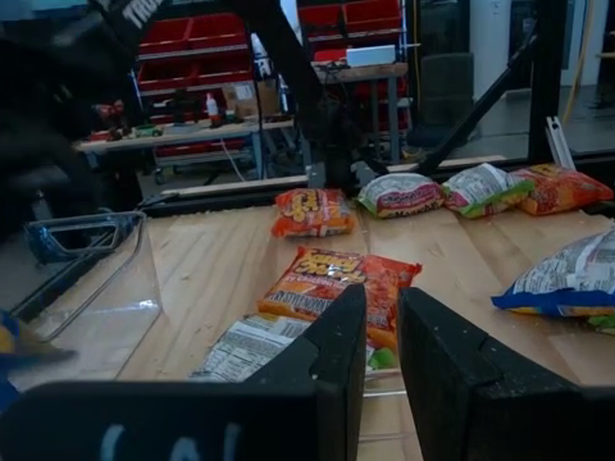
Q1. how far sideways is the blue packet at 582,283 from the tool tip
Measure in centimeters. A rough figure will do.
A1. Right by 18cm.

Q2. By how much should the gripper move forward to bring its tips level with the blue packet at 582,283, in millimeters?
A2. 214mm.

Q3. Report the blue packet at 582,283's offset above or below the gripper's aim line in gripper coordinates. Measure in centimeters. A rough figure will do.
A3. Down by 10cm.

